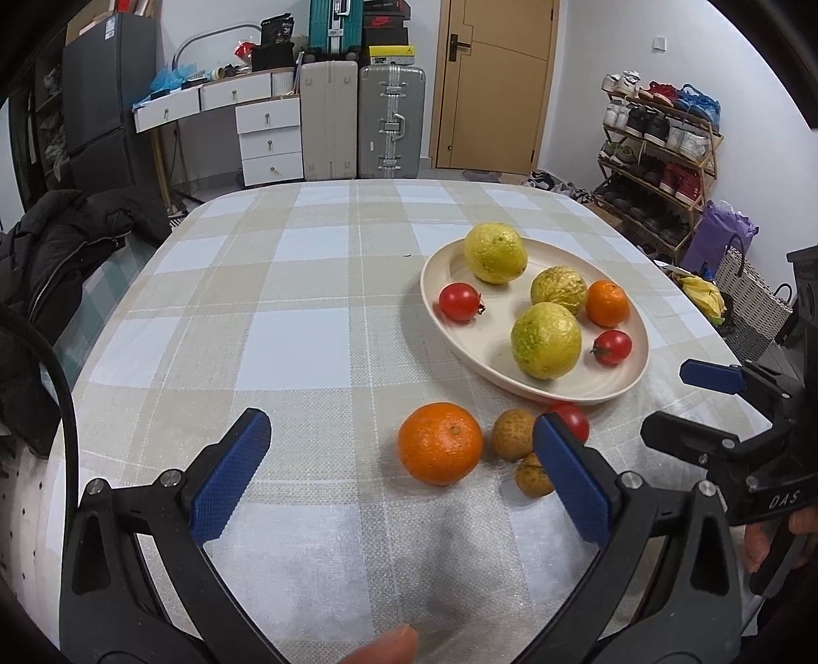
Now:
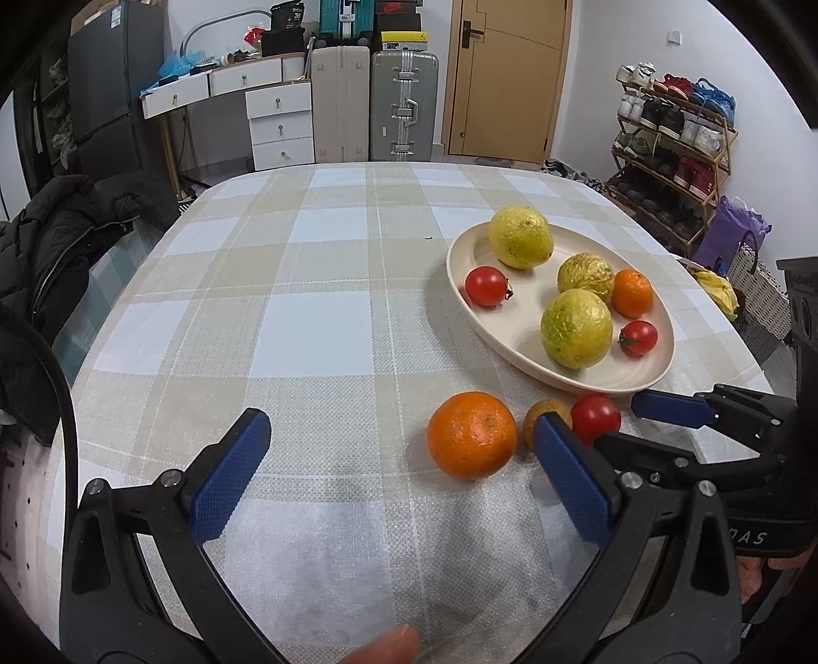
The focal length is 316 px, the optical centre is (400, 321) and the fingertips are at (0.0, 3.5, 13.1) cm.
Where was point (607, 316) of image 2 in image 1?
[574, 328]
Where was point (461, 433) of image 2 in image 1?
[426, 440]
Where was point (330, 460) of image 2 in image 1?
[309, 466]
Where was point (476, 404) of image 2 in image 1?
[442, 413]
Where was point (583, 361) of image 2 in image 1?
[550, 372]
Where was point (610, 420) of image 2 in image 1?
[579, 428]
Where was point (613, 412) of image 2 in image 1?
[582, 421]
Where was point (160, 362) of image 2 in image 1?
[152, 376]
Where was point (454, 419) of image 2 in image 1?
[420, 427]
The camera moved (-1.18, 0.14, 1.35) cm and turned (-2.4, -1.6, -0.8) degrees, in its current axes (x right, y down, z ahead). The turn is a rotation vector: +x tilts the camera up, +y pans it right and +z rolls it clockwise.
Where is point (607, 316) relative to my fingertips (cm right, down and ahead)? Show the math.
Match in image 1: (574, 328)
Lens distortion: too large to triangulate
Estimated depth ≈ 17.9 cm
Right of the camera ≈ 13.8 cm
Down from the camera ≈ -0.4 cm
From the fingertips = (right, down, depth) - fingertips = (13.8, -0.4, 17.9) - (0.0, 3.5, 13.1) = (13.8, -3.9, 4.8) cm
Is that point where the fingertips would close? no
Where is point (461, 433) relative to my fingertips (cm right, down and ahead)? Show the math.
Match in image 1: (426, 440)
Lens distortion: too large to triangulate
Estimated depth ≈ 14.2 cm
Right of the camera ≈ 2.9 cm
Down from the camera ≈ 5.3 cm
From the fingertips = (right, down, depth) - fingertips = (2.9, 5.3, 14.2) - (0.0, 3.5, 13.1) = (2.9, 1.8, 1.1) cm
Is that point where the fingertips would close? no
